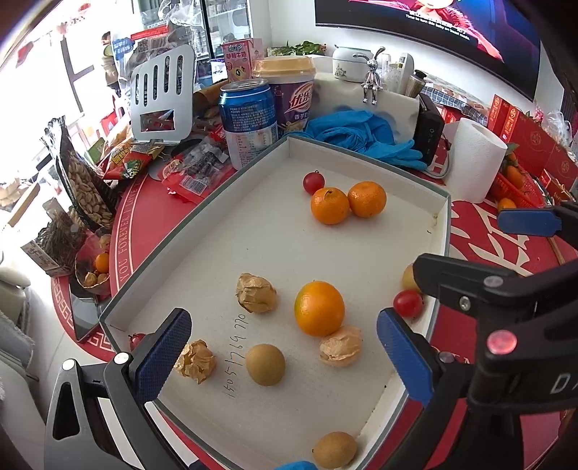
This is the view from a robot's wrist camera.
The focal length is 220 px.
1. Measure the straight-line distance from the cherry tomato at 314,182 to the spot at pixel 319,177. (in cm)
0.9 cm
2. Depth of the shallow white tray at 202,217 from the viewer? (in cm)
19.5 cm
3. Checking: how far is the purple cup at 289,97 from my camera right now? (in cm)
22.3 cm
